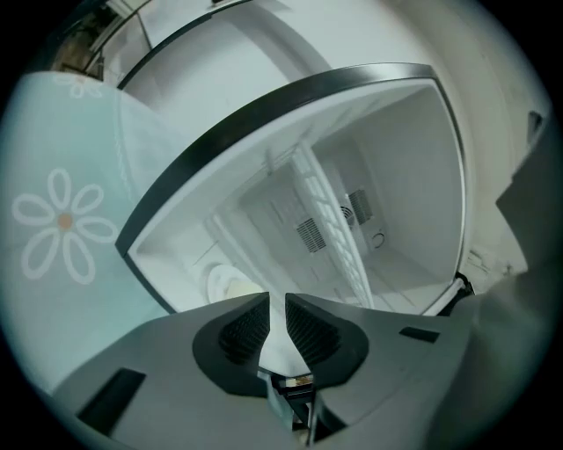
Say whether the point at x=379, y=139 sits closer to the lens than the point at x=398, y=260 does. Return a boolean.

True

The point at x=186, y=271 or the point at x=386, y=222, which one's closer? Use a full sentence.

Between the point at x=386, y=222 and the point at x=186, y=271, the one that comes first in depth is the point at x=186, y=271.

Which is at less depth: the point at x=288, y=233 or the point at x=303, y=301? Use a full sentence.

Of the point at x=288, y=233 and the point at x=303, y=301, the camera is closer to the point at x=303, y=301.

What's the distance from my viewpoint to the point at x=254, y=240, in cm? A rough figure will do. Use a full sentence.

The range from the camera to the point at x=254, y=240 is 32 cm.

